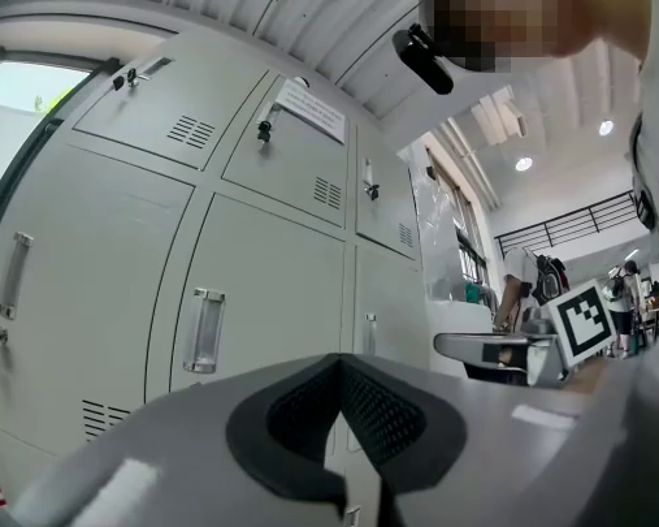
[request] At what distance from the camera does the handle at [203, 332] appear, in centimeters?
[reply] The depth is 23 centimeters.
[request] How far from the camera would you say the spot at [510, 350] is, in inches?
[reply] 6 inches.
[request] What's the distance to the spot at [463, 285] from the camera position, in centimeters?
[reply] I'd say 86 centimeters.
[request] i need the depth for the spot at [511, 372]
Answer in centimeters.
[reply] Depth: 15 centimeters.
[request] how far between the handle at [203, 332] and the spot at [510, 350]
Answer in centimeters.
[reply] The distance is about 35 centimeters.
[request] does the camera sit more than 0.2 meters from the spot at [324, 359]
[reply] No.
